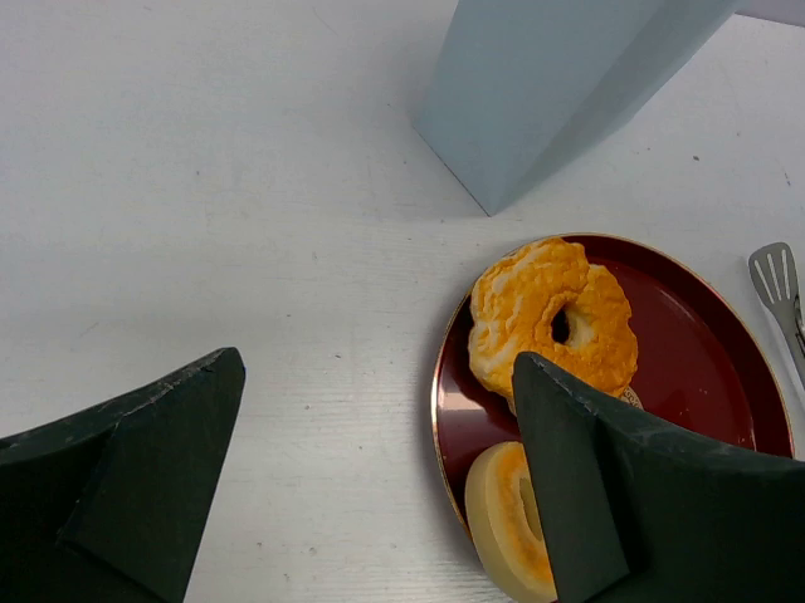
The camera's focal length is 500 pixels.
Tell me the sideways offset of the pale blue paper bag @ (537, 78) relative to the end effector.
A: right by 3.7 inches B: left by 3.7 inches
A
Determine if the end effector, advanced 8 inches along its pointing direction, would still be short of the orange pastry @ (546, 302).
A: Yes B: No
B
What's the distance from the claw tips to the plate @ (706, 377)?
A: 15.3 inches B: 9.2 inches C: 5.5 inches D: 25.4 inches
A
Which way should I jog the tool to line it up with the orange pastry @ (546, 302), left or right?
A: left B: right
B
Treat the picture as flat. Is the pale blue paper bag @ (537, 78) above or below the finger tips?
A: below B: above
B
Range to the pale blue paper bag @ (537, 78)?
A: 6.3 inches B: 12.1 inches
B
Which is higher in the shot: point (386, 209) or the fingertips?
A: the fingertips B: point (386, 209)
B
